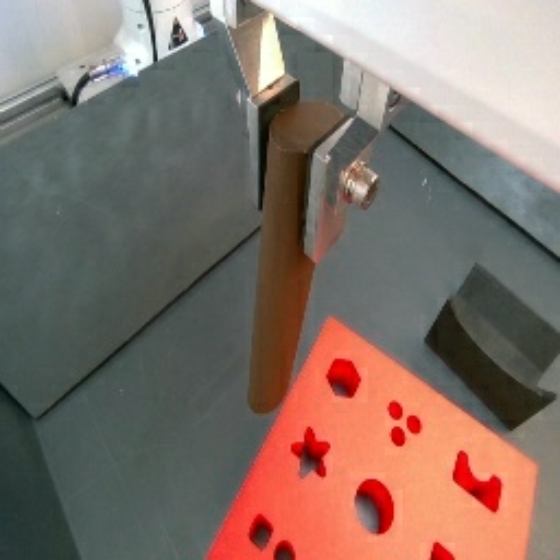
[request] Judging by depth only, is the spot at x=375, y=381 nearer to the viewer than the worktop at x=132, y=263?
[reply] yep
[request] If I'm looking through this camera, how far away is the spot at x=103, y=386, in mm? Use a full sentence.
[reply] The spot at x=103, y=386 lies at roughly 407 millimetres from the camera.
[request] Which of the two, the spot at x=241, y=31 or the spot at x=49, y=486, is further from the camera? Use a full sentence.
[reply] Of the pair the spot at x=241, y=31 and the spot at x=49, y=486, the one farther out is the spot at x=49, y=486.
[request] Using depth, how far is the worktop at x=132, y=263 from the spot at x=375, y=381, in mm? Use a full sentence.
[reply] Taking depth into account, the worktop at x=132, y=263 and the spot at x=375, y=381 are 301 millimetres apart.
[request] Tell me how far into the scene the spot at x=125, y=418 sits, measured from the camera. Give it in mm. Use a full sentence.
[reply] Judging by eye, the spot at x=125, y=418 is 390 millimetres from the camera.
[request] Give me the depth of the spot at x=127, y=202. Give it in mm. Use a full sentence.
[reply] Seen from the camera, the spot at x=127, y=202 lies at a depth of 406 millimetres.
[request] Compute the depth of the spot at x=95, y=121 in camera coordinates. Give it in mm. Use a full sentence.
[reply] The distance between the lens and the spot at x=95, y=121 is 370 millimetres.
